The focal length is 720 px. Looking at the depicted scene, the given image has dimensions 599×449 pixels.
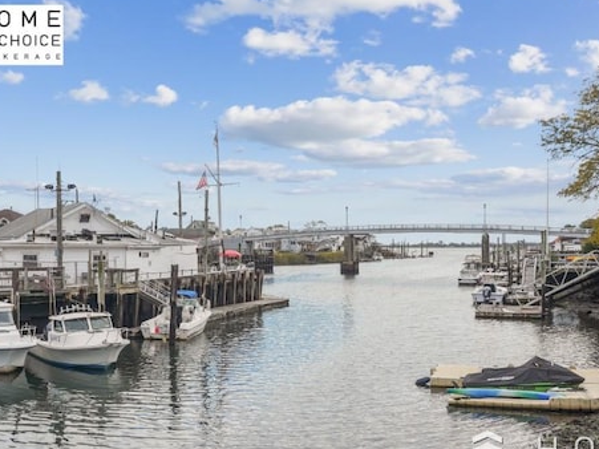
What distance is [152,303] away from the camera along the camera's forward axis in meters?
41.8

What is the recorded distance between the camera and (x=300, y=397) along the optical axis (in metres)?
24.7

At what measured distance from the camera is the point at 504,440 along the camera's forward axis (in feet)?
61.5

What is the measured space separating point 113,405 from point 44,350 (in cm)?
779

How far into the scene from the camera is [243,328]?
4645 centimetres

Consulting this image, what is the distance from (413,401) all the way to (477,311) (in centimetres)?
3169

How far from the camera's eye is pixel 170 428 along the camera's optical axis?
20.3 meters

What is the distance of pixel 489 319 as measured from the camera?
5260cm

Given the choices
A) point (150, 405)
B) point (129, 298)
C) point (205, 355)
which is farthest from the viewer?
point (129, 298)

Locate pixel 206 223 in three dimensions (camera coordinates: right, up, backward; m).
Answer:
(-7.80, 0.05, -60.09)

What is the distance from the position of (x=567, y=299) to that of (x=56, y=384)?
45.1 m

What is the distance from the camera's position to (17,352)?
91.6 ft

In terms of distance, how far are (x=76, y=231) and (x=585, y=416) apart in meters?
39.0

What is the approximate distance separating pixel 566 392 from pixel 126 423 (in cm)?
1342

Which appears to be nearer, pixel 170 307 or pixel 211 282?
pixel 170 307

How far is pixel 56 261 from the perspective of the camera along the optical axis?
46.0 m

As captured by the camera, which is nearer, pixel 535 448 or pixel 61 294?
pixel 535 448

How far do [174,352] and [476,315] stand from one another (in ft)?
86.5

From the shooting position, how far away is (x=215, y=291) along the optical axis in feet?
185

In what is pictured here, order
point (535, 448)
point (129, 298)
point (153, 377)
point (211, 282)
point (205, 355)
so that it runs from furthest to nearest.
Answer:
point (211, 282) > point (129, 298) > point (205, 355) > point (153, 377) > point (535, 448)

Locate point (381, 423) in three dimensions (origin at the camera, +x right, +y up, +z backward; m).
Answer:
(2.37, -5.75, -20.86)

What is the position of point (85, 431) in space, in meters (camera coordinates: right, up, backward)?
(-6.04, -5.84, -19.89)

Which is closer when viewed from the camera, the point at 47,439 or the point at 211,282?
the point at 47,439
